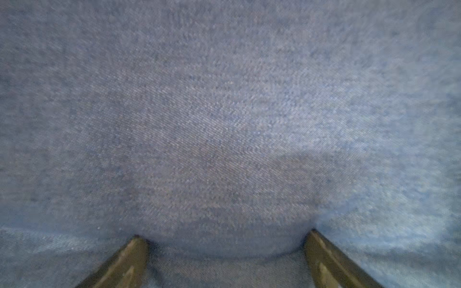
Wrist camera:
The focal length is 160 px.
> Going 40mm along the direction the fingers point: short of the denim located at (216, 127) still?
No
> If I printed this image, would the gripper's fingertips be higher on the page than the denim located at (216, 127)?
No
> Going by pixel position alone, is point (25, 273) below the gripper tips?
Yes
